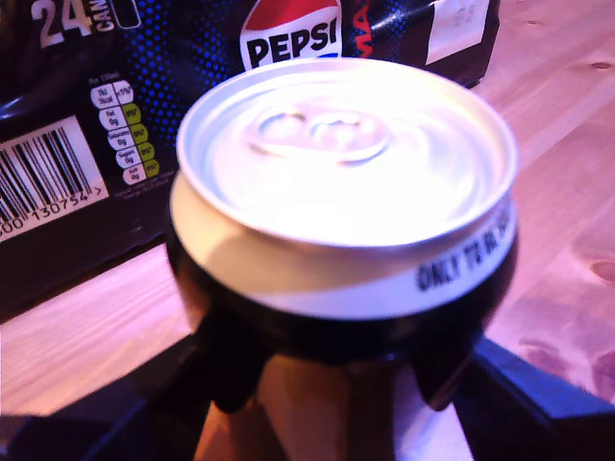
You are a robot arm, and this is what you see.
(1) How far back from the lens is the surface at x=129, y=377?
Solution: 95 mm
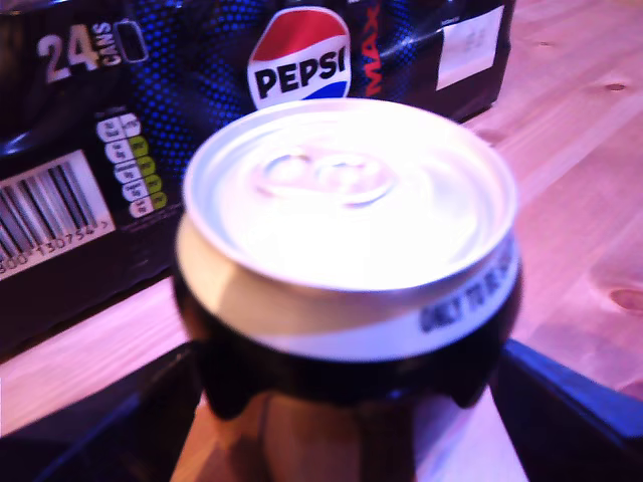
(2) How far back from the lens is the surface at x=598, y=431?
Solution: 82 mm
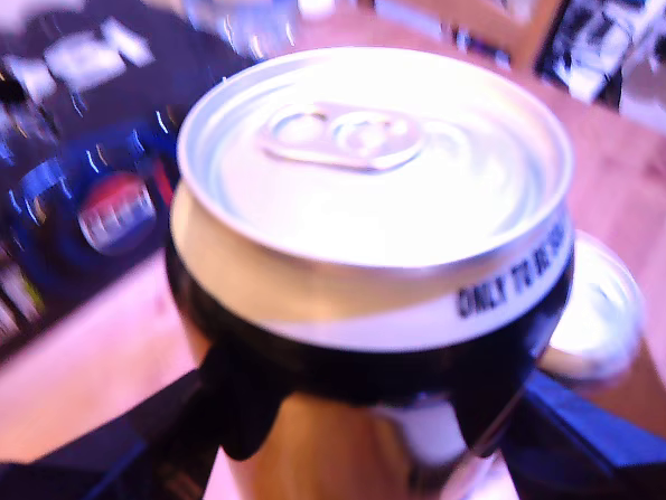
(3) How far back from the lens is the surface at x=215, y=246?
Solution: 60 mm
